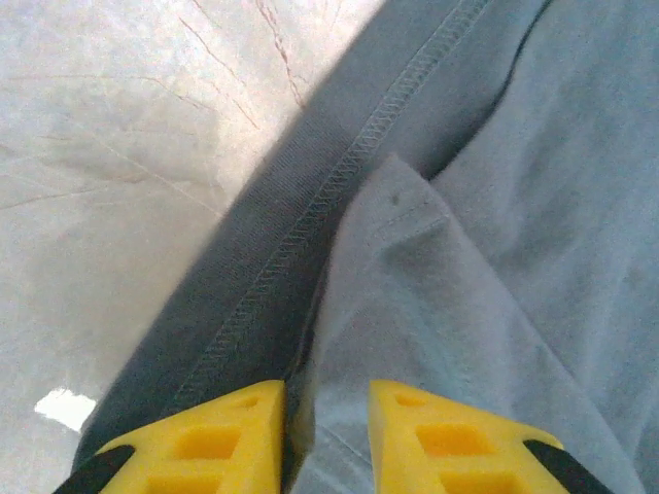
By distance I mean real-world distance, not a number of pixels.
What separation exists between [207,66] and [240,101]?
0.010 m

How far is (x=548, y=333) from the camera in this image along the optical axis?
0.138 m

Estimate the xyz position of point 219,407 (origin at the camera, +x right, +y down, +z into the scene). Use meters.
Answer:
(-0.020, 0.030, 0.076)

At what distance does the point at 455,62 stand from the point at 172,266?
0.092 metres

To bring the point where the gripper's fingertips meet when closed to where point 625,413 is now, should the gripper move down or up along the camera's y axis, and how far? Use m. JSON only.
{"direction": "down", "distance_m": 0.032}

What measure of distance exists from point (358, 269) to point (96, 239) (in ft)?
0.202

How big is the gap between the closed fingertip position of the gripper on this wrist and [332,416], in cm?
2.0

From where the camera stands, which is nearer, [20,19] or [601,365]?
[20,19]

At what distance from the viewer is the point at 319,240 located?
4.14 inches

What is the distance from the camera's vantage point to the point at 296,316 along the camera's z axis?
0.350ft

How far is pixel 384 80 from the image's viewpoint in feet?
0.342

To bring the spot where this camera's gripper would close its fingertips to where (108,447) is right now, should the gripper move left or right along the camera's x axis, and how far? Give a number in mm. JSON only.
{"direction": "left", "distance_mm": 35}

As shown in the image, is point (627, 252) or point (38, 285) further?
point (627, 252)

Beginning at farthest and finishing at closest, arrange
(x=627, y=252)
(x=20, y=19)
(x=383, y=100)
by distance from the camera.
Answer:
(x=627, y=252)
(x=383, y=100)
(x=20, y=19)

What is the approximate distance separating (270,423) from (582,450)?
0.454 ft

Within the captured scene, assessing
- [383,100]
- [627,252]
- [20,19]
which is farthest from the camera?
[627,252]

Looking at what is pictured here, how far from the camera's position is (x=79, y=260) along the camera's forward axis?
88 millimetres

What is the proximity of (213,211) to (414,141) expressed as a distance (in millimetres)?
56

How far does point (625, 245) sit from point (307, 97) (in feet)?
0.426

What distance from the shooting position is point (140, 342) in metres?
0.096

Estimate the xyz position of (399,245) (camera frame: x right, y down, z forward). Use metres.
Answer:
(0.020, -0.001, 0.105)

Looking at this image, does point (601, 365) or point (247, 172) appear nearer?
point (247, 172)

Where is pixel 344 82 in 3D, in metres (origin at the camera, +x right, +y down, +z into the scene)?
(0.005, -0.042, 0.101)

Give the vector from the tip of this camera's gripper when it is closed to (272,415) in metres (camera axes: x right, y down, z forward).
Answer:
(-0.010, -0.005, -0.019)

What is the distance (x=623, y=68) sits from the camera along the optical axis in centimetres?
13.4

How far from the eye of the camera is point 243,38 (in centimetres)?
9.1

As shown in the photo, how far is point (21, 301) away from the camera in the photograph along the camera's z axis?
0.085m
